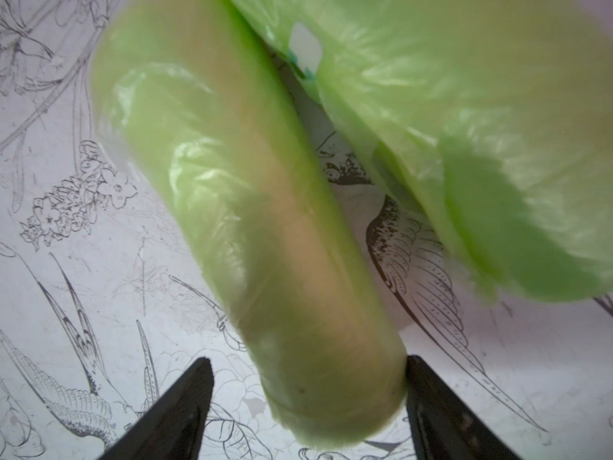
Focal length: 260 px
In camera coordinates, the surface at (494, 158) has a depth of 6cm.
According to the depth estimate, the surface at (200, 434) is 9cm from the camera.
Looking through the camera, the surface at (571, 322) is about 10cm away.
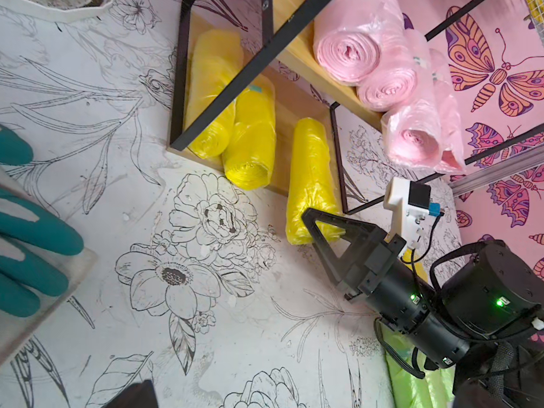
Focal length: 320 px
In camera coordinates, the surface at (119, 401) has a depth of 8cm.
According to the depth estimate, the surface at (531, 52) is 64cm from the camera.
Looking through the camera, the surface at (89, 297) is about 26cm away.
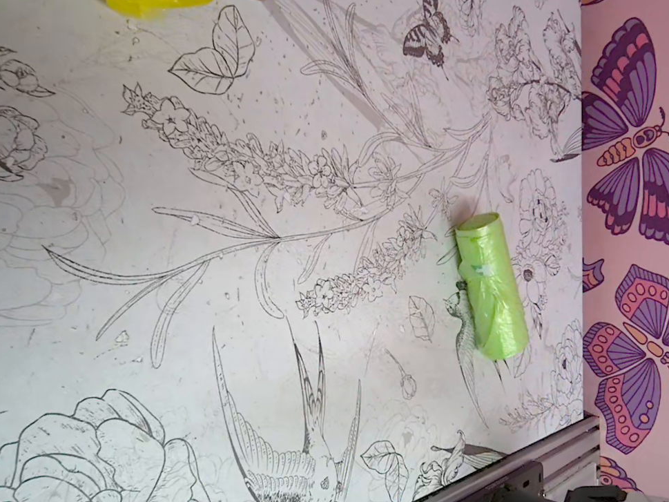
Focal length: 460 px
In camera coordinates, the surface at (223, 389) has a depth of 29cm.
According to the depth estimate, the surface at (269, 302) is 32cm from the camera.
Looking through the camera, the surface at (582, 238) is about 72cm away.
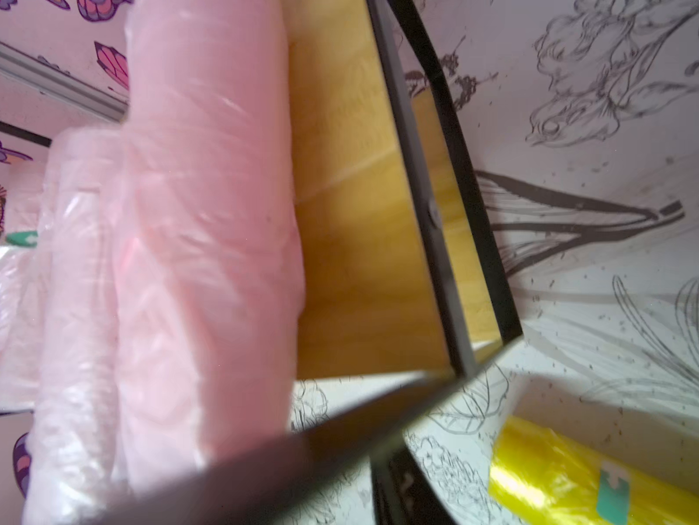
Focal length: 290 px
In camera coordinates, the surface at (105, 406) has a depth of 9cm.
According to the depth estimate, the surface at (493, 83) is 24cm from the camera.
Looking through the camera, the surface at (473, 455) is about 22cm away.
